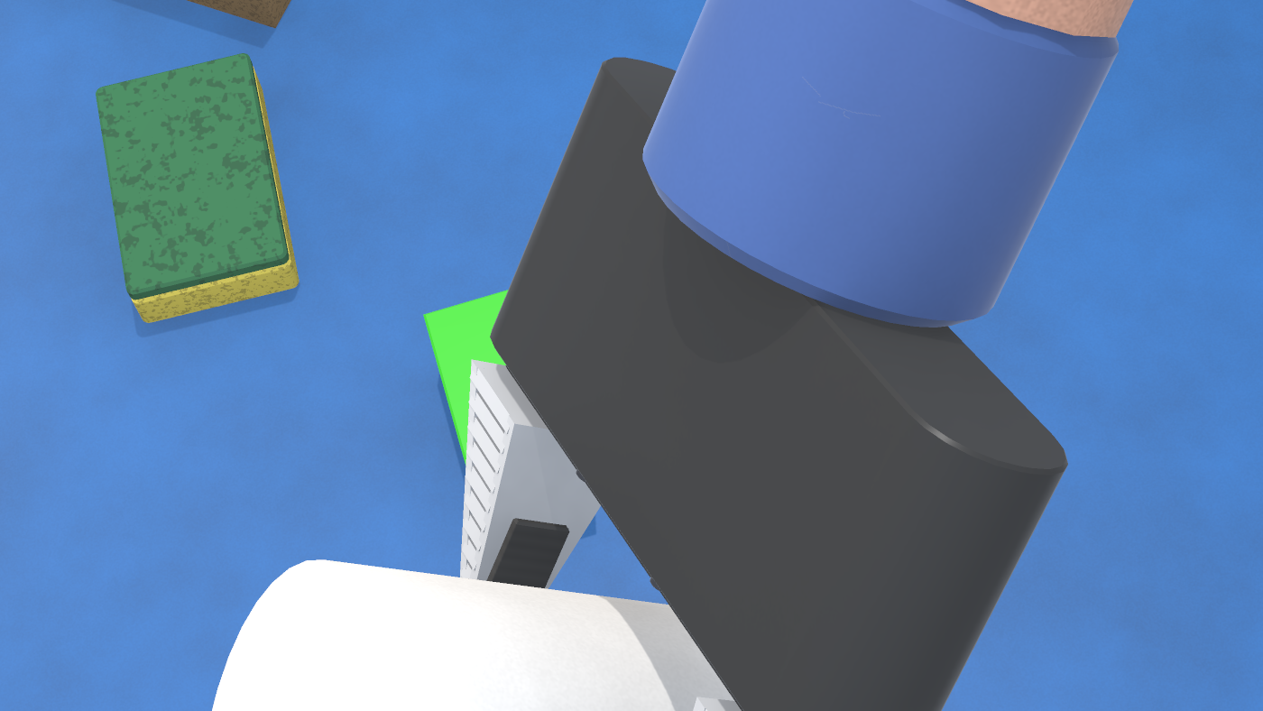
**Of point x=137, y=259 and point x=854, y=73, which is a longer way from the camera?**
point x=137, y=259

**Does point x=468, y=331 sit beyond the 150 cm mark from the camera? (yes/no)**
no

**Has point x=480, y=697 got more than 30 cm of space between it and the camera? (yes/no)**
yes

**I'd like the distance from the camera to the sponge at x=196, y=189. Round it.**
roughly 96 cm

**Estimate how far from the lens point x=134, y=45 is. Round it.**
roughly 102 cm

